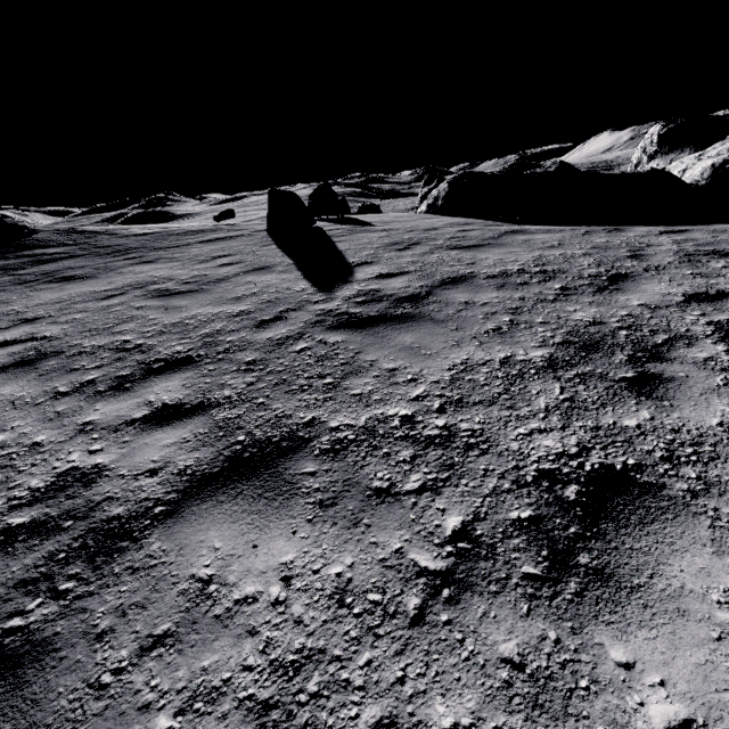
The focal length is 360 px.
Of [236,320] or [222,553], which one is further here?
[236,320]

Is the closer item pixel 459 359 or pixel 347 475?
pixel 347 475

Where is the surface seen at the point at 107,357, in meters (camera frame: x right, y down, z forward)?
(-3.15, -0.09, 4.47)

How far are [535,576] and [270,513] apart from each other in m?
1.43

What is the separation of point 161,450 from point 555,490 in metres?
2.74

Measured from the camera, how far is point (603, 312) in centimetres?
408

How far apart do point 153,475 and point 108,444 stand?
701 mm

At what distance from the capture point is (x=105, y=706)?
1425 millimetres

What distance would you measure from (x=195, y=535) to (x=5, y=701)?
87cm

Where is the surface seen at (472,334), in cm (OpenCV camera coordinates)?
(117, -33, 396)

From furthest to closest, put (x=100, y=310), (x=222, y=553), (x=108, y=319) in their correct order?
(x=100, y=310), (x=108, y=319), (x=222, y=553)

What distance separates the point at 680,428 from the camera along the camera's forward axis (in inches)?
94.1

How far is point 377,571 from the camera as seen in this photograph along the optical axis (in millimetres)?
1779

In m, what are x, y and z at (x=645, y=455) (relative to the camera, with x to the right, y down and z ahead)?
(1.72, 0.55, 2.23)

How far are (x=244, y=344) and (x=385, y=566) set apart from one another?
3.23 meters

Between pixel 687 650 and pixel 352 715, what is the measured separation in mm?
1279

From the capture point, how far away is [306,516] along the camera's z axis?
211 cm

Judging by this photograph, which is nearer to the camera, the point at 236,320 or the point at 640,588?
the point at 640,588

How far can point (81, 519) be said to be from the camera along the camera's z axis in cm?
227

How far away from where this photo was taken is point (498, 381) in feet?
10.2

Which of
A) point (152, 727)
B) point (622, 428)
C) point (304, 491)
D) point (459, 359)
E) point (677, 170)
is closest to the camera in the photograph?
point (152, 727)

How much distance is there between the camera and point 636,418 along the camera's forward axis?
2523 millimetres

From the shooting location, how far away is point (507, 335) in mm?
3854
